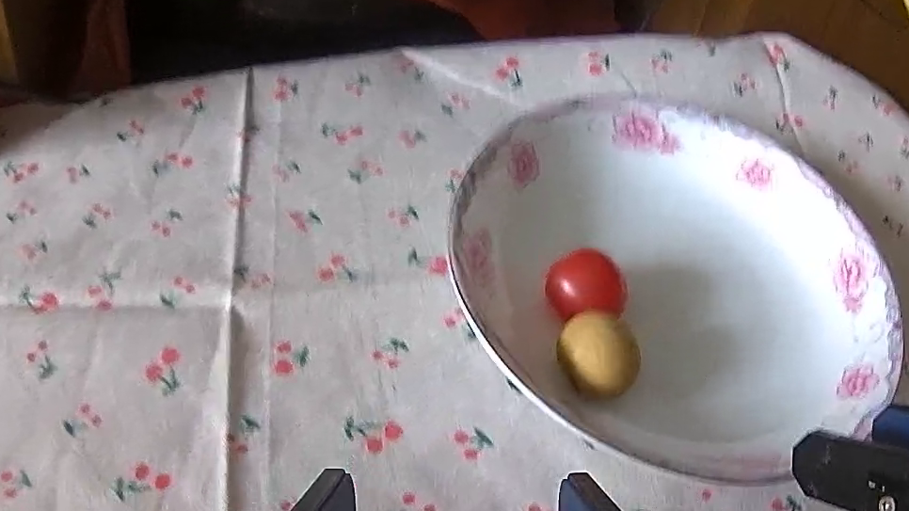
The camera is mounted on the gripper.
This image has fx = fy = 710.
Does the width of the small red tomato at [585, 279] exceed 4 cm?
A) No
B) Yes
A) No

